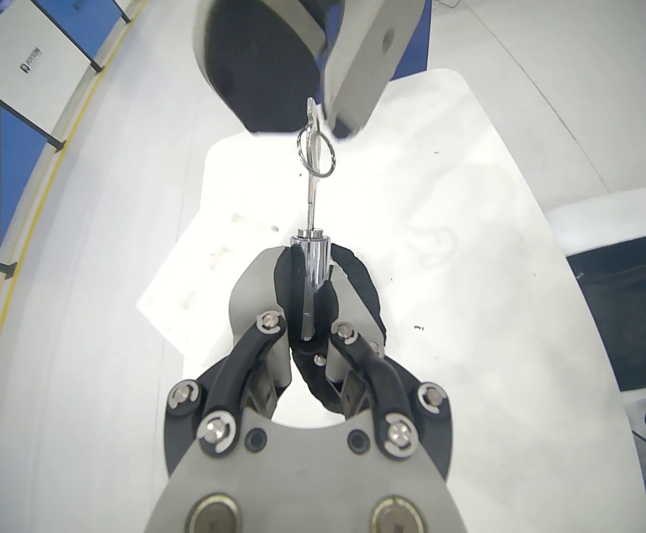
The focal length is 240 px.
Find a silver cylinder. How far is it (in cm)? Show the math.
Pixel: (315, 245)
Endpoints: (310, 231), (310, 338)
Size in pixels = 338 − 231 = 107 px
Actual size ≈ 5.0 cm
Depth = focal length × actual size / size in pixels = 240 × 5.0 / 107 = 11.2 cm
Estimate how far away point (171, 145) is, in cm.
174.1
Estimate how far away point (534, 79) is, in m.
1.089
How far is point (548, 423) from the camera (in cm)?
25.1
